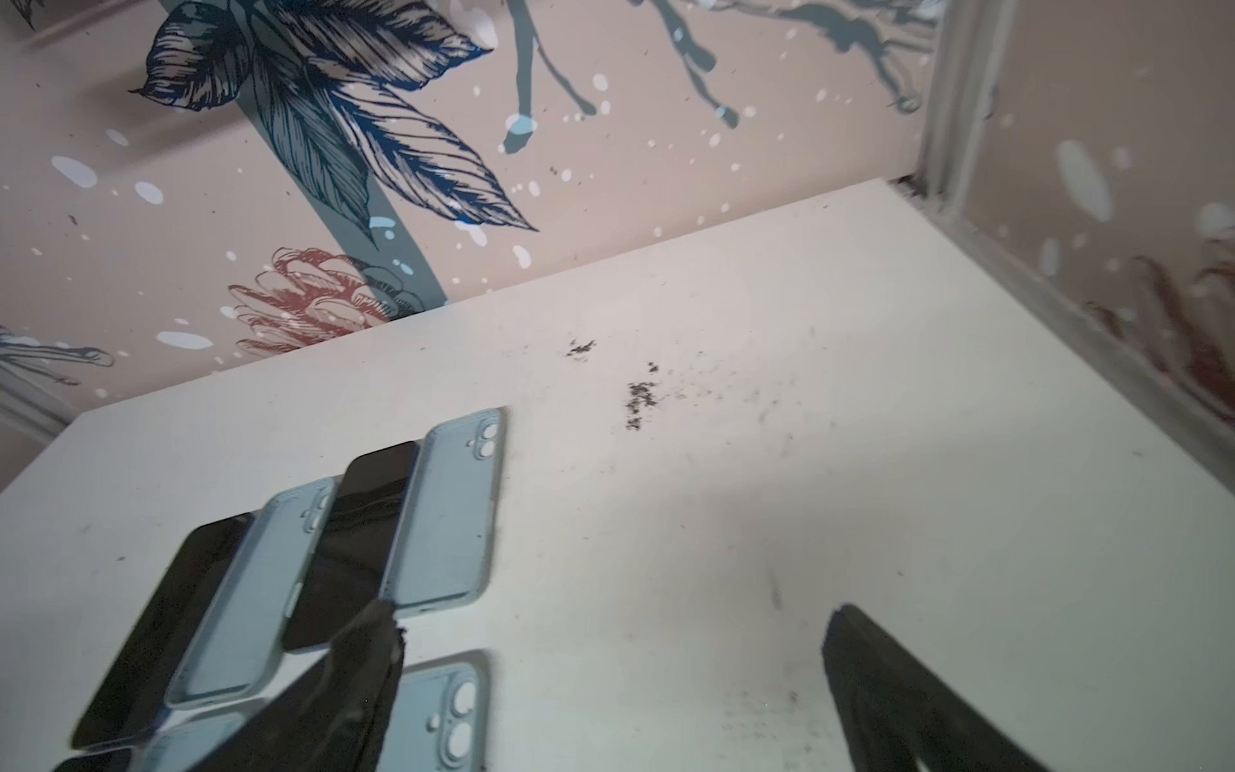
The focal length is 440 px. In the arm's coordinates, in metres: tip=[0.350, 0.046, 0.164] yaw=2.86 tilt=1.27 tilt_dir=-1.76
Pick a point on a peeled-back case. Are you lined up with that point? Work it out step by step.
Peeled-back case: pixel (439, 556)
Spot straight below the gripper: (706, 745)
Error right in the image ~ -0.172 m
Error up in the image ~ 0.106 m
Image right, in the arm's axes = (cos(yaw), sin(yaw)) = (cos(2.86), sin(2.86)) = (-0.961, 0.278)
Image up, in the arm's axes = (-sin(yaw), cos(yaw)) = (-0.278, -0.961)
Move = error right * image right + error up * image up = -0.172 * (-0.961, 0.278) + 0.106 * (-0.278, -0.961) = (0.136, -0.150) m
New position = tip + move = (0.350, 0.046) + (0.136, -0.150) = (0.486, -0.104) m
Length of the move = sqrt(0.136**2 + (-0.150)**2) = 0.202 m
Lined up (within 0.02 m)? 0.202 >= 0.02, so no
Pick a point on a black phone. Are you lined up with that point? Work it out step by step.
Black phone: pixel (341, 585)
Spot straight below the gripper: (706, 745)
Error right in the image ~ -0.248 m
Error up in the image ~ 0.095 m
Image right, in the arm's axes = (cos(yaw), sin(yaw)) = (cos(2.86), sin(2.86)) = (-0.961, 0.278)
Image up, in the arm's axes = (-sin(yaw), cos(yaw)) = (-0.278, -0.961)
Move = error right * image right + error up * image up = -0.248 * (-0.961, 0.278) + 0.095 * (-0.278, -0.961) = (0.212, -0.160) m
New position = tip + move = (0.350, 0.046) + (0.212, -0.160) = (0.562, -0.114) m
Length of the move = sqrt(0.212**2 + (-0.160)**2) = 0.266 m
Lined up (within 0.02 m)? 0.266 >= 0.02, so no
